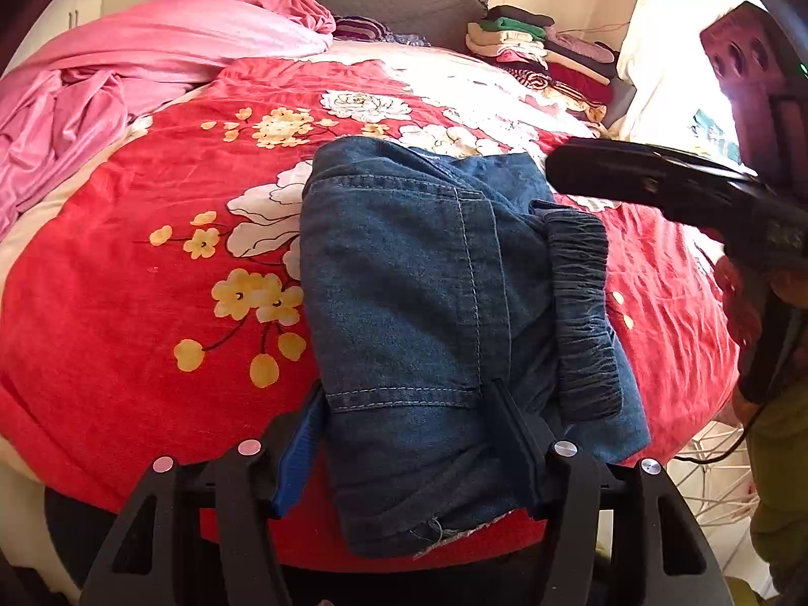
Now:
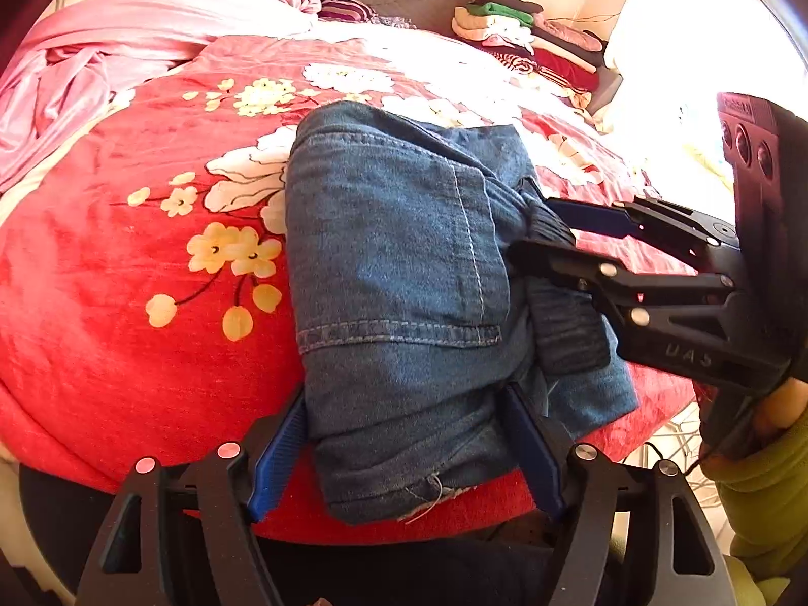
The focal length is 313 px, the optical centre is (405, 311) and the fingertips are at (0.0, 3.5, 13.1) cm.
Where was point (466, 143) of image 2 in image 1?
[484, 173]
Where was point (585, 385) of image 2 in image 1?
[599, 426]
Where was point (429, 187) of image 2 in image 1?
[434, 237]
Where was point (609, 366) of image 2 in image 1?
[623, 407]
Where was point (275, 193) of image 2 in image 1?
[296, 236]
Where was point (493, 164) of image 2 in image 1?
[512, 194]
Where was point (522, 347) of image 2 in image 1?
[533, 387]
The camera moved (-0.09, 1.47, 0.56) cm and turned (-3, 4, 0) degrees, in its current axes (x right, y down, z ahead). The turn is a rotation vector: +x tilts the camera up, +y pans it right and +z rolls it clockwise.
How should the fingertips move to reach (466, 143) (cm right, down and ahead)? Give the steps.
Same point in image 1: (484, 173)
Lens distortion: too large to triangulate
Estimated depth: about 18.3 cm
Right of the camera: about 4.1 cm
Down from the camera: about -11.0 cm
From the fingertips = (right, down, depth) - fingertips = (4.1, -11.0, 18.3) - (0.0, 3.5, 13.1) = (4.1, -14.5, 5.2) cm
Would the fingertips close on that exact spot? no
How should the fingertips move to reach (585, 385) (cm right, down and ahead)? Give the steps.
Same point in image 1: (599, 426)
Lens distortion: too large to triangulate
Estimated depth: about 14.0 cm
Right of the camera: about 9.4 cm
Down from the camera: about 3.9 cm
From the fingertips = (right, down, depth) - fingertips = (9.4, 3.9, 14.0) - (0.0, 3.5, 13.1) = (9.4, 0.4, 0.9) cm
Would the fingertips close on that exact spot? no
